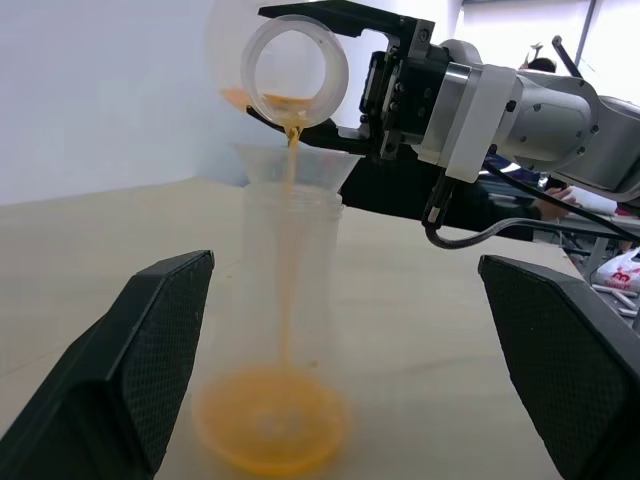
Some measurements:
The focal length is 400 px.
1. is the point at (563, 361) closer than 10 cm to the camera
yes
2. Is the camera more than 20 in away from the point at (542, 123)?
no
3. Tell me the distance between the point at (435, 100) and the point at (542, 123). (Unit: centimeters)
~6.7 cm
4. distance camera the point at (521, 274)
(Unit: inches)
~3.3 in
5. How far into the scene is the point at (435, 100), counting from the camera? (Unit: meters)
~0.199 m
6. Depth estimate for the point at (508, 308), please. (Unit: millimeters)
~87 mm
